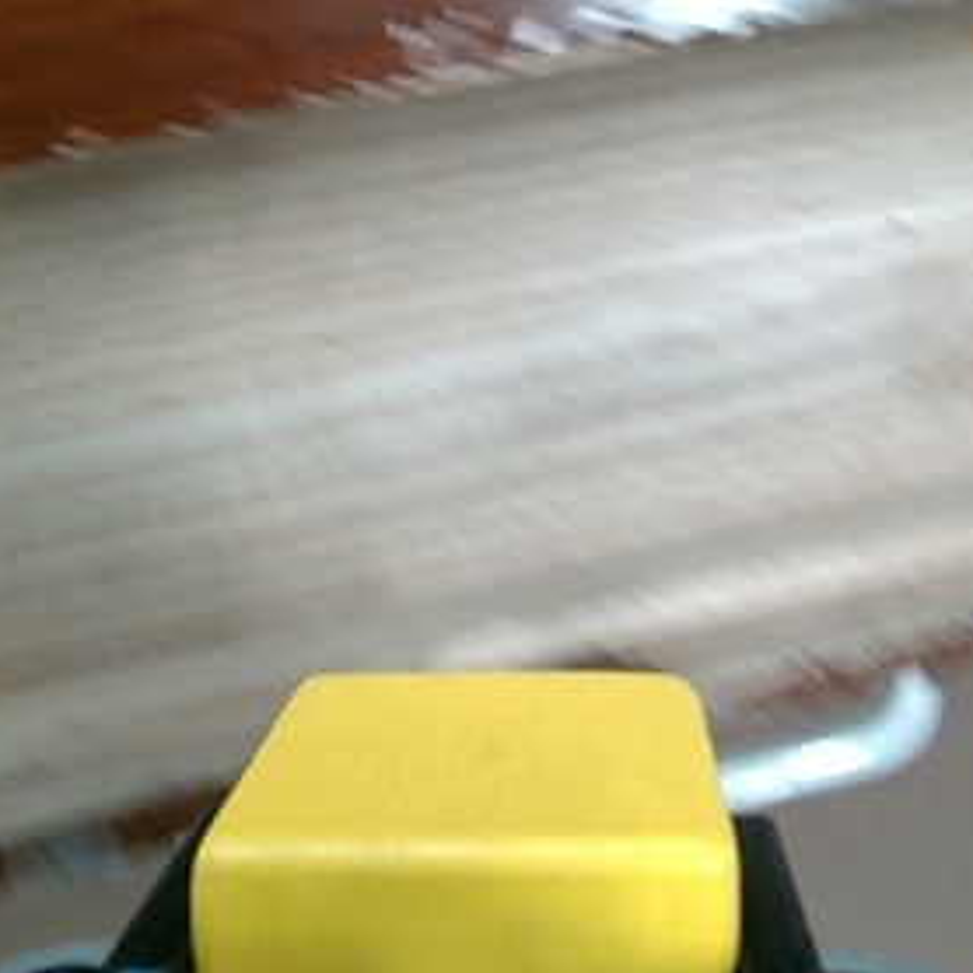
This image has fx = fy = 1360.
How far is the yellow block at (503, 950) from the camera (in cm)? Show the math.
Physical size: about 5.0 cm
Endpoints: (197, 950), (736, 950)
Size in the image = 736 - 197 = 539 px
Depth = focal length * physical size / size in the image = 1360 * 5.0 / 539 = 12.6 cm
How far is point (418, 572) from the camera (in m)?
0.32
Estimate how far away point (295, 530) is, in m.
0.31
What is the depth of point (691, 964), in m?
0.13
